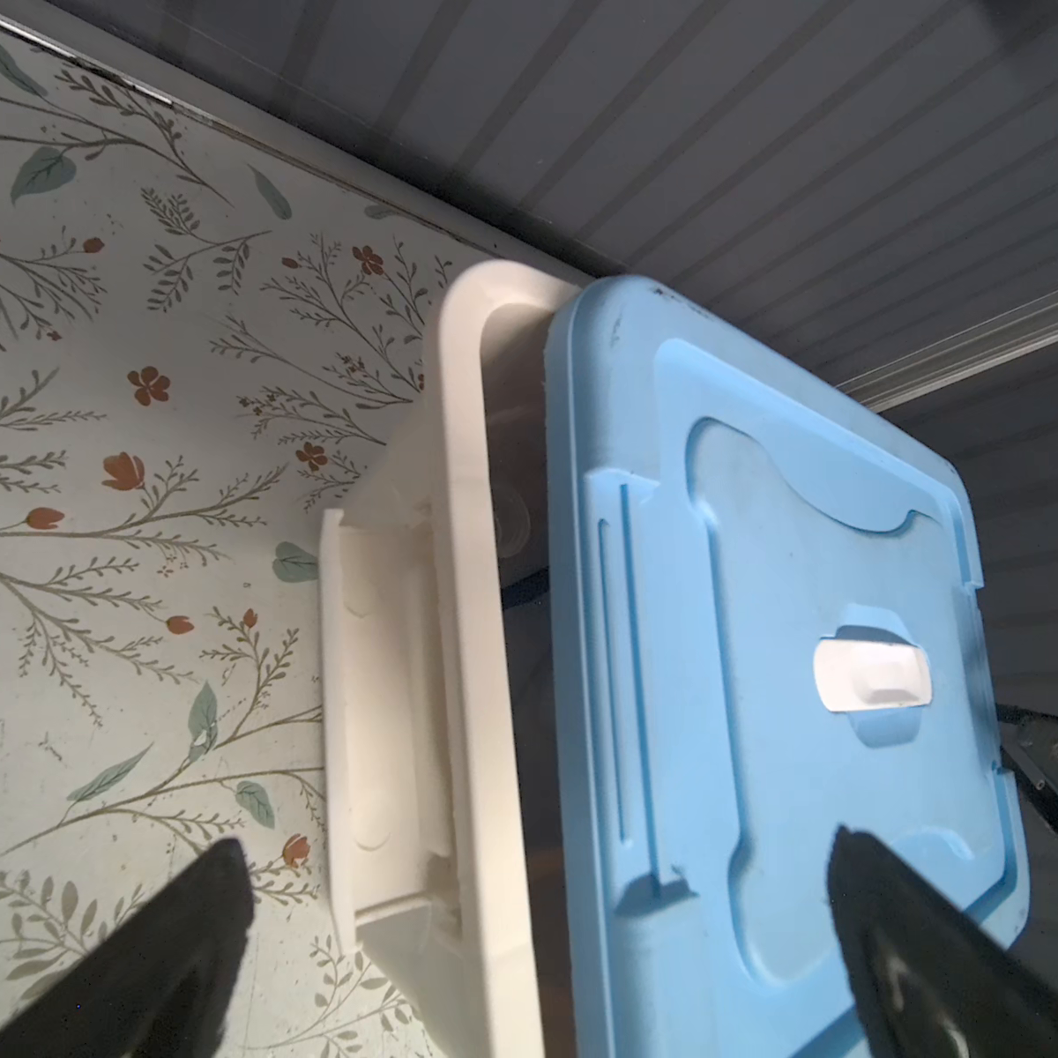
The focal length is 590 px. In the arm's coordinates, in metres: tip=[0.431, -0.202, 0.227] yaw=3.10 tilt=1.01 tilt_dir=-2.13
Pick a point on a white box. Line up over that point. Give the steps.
White box: at (473, 587)
Where the gripper would land: (223, 814)
Error right in the picture ≈ 0.009 m
Error up in the picture ≈ 0.053 m
Picture right, in the arm's axes = (cos(yaw), sin(yaw)) = (cos(3.10), sin(3.10)) = (-0.999, 0.042)
Picture up, in the arm's axes = (-sin(yaw), cos(yaw)) = (-0.042, -0.999)
Move = error right × picture right + error up × picture up = 0.009 × (-0.999, 0.042) + 0.053 × (-0.042, -0.999) = (-0.011, -0.053) m
New position = tip + move = (0.431, -0.202) + (-0.011, -0.053) = (0.420, -0.255) m
Length of the move = √((-0.011)² + (-0.053)²) = 0.054 m
Lined up before the move (within 0.02 m)? 0.054 ≥ 0.02, so no
